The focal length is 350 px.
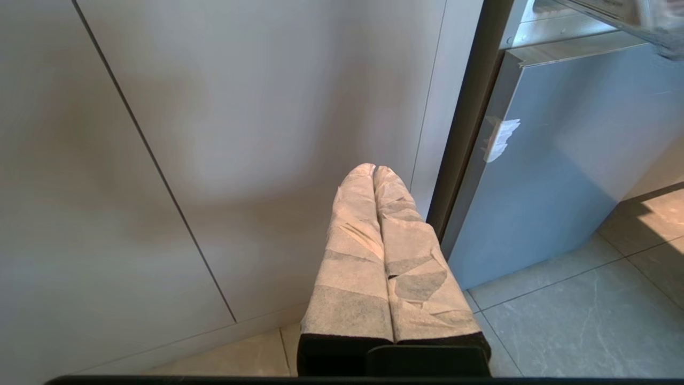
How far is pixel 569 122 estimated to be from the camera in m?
0.67

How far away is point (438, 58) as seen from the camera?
55.9 cm

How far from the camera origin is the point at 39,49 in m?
0.37

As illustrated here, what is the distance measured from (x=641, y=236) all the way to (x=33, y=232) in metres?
1.71

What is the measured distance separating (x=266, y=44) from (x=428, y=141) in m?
0.37

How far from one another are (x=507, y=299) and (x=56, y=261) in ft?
3.77

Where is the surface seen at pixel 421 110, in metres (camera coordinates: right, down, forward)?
(0.150, -0.149, 0.622)

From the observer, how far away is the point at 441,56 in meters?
0.56

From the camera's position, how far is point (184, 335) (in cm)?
86.9

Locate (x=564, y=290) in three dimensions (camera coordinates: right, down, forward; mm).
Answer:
(733, 311, 1122)

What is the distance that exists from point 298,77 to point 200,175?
21.7 centimetres

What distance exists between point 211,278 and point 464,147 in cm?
59.2

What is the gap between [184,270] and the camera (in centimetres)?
69.6

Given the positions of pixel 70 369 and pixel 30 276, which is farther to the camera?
pixel 70 369

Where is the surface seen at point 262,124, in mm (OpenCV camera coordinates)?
(-113, -105, 529)

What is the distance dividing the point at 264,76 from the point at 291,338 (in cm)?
77.0

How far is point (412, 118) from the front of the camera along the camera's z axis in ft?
2.06

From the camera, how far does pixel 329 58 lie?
0.49m

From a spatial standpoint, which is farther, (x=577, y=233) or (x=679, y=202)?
(x=679, y=202)

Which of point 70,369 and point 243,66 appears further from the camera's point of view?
point 70,369

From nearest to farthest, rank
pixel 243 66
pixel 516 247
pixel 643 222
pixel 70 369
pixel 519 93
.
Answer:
pixel 243 66, pixel 519 93, pixel 70 369, pixel 516 247, pixel 643 222

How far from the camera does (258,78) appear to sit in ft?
1.57

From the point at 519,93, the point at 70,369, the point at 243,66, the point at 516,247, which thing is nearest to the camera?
the point at 243,66
